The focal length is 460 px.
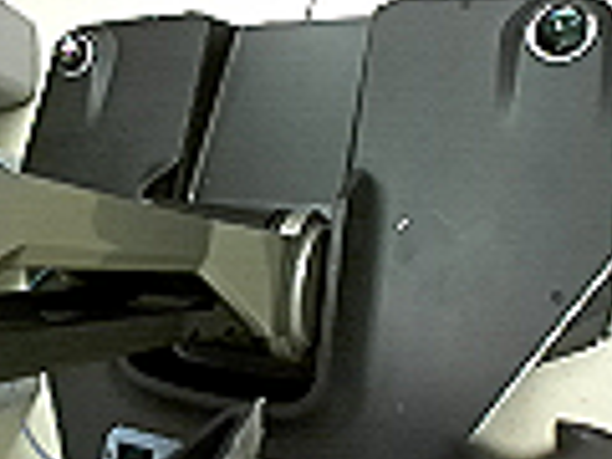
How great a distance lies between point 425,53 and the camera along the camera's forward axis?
1.443 feet

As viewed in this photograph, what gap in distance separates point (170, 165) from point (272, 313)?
26.0 centimetres

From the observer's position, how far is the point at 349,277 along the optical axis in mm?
411

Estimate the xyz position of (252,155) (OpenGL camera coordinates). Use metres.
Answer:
(-0.058, 0.081, -0.508)

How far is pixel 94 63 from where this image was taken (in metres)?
0.57

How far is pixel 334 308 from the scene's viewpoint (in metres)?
0.37

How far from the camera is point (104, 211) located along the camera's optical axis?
0.20m

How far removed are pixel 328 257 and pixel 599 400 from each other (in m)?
0.46

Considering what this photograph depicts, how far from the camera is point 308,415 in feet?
1.30

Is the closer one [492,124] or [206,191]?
[492,124]

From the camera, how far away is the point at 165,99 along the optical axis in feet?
1.74

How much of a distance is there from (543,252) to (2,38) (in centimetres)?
103.0

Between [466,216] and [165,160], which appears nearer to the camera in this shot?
[466,216]

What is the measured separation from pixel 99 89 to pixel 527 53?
475 millimetres

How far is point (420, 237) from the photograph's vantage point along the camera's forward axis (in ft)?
1.33

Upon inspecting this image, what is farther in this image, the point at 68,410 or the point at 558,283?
the point at 68,410

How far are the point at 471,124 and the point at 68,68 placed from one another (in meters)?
0.48

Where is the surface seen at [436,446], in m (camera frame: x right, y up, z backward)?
(0.105, -0.176, -0.366)

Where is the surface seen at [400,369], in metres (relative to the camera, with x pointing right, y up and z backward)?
(0.081, -0.120, -0.389)

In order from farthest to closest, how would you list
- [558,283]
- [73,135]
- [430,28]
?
[73,135] → [430,28] → [558,283]

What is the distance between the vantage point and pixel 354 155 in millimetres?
440

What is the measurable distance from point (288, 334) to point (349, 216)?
0.14 meters

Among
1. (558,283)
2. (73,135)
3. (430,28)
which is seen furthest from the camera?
(73,135)
